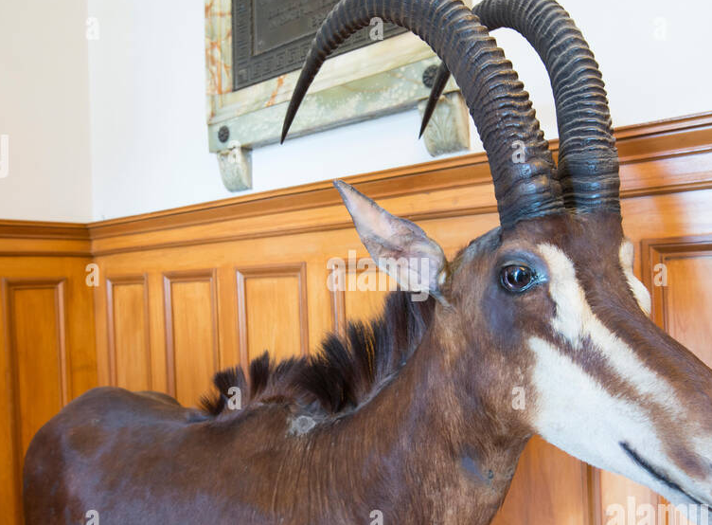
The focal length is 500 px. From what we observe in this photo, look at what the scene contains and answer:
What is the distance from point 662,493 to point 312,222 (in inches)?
59.9

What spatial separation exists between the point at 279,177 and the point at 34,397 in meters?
1.70

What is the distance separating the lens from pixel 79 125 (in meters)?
3.00

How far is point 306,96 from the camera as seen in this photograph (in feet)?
7.00

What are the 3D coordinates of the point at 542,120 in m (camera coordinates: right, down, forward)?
(0.57, -0.42, 1.57)

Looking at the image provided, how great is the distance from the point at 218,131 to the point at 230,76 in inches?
10.0

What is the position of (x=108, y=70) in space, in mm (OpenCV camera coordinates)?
(-1359, -1034, 2992)

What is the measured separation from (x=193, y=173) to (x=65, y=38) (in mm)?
1190

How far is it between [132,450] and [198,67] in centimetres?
192

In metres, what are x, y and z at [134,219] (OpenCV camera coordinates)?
(-1.13, -0.20, 2.68)

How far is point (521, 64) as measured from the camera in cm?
163

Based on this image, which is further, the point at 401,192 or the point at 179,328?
the point at 179,328

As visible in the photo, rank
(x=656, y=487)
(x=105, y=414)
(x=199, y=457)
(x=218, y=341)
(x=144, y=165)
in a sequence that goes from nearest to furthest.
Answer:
(x=656, y=487) → (x=199, y=457) → (x=105, y=414) → (x=218, y=341) → (x=144, y=165)

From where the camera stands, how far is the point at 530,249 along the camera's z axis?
852mm

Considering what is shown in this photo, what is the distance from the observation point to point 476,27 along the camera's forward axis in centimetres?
94

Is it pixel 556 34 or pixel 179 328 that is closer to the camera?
pixel 556 34

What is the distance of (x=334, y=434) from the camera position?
42.7 inches

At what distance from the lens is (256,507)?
3.43 ft

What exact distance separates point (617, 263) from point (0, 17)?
10.3 ft

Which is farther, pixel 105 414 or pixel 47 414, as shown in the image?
pixel 47 414

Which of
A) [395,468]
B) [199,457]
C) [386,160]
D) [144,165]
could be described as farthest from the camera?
[144,165]

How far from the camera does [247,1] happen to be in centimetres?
238

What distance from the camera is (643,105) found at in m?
1.42
